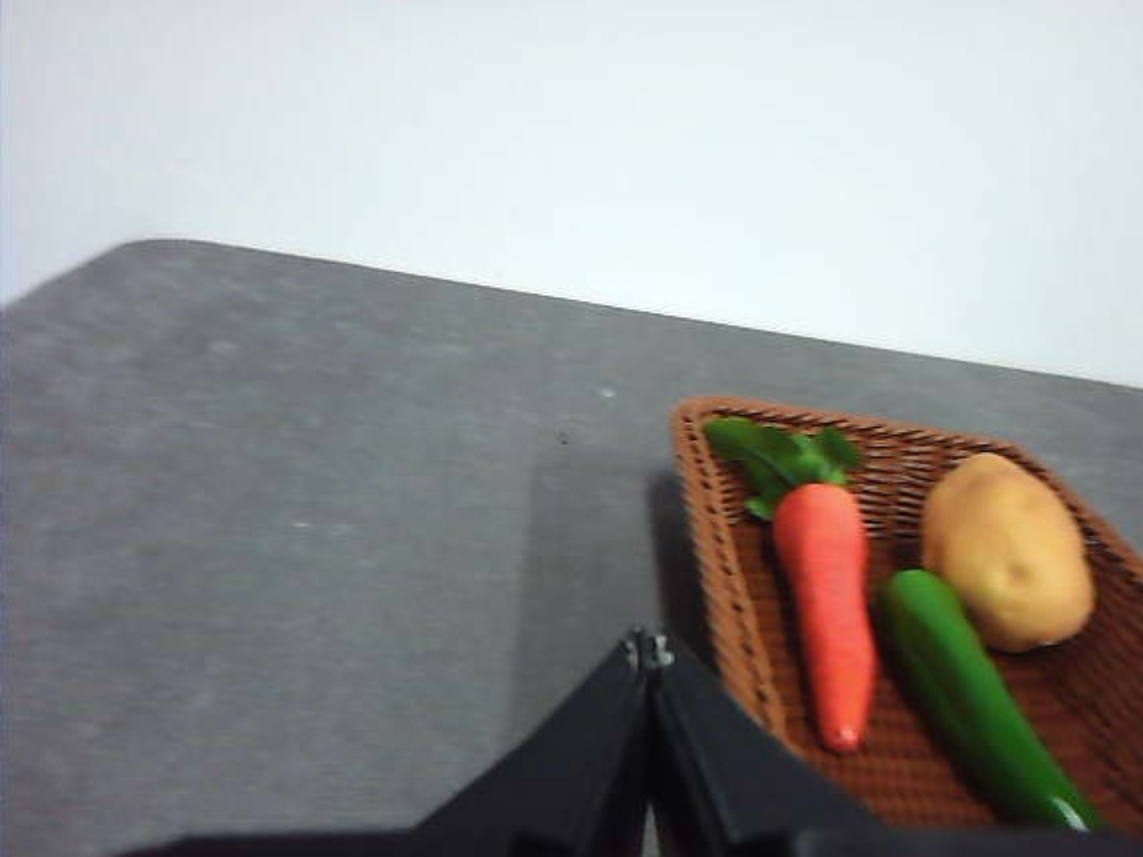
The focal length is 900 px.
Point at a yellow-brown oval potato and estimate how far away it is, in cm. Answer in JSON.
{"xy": [1009, 550], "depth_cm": 36.2}
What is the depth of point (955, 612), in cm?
35.0
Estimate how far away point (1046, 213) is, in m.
0.758
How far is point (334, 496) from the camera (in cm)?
42.0
